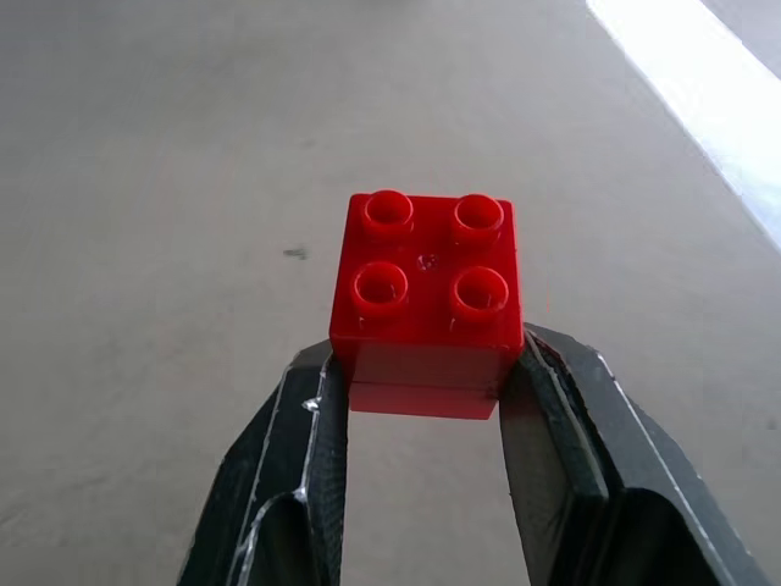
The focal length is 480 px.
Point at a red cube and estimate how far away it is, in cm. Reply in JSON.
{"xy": [426, 299], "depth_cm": 8.1}
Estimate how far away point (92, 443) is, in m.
0.130
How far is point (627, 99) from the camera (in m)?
0.204
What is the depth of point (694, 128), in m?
0.196
